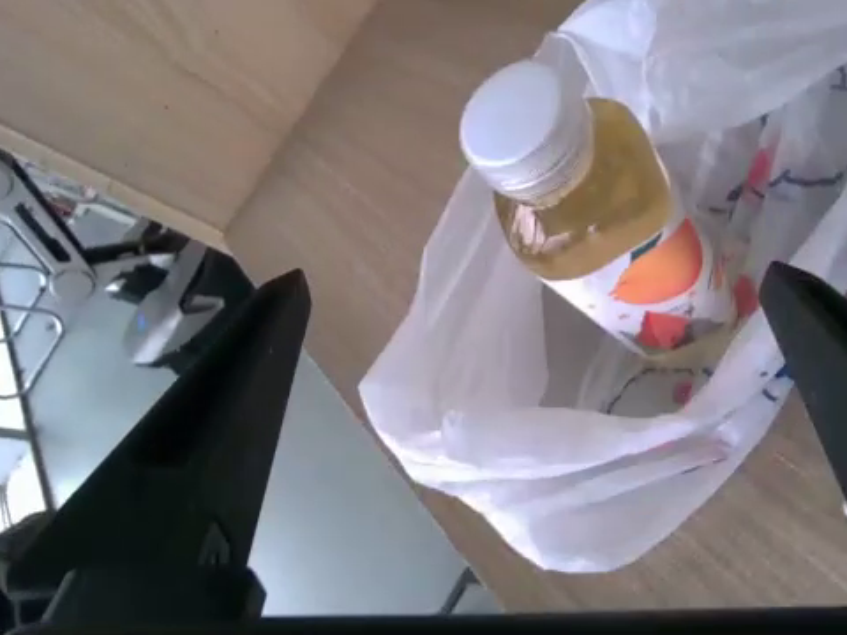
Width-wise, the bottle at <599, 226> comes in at 6.0 cm.
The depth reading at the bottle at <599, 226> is 19.8 cm.
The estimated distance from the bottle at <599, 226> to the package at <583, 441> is 10.1 cm.
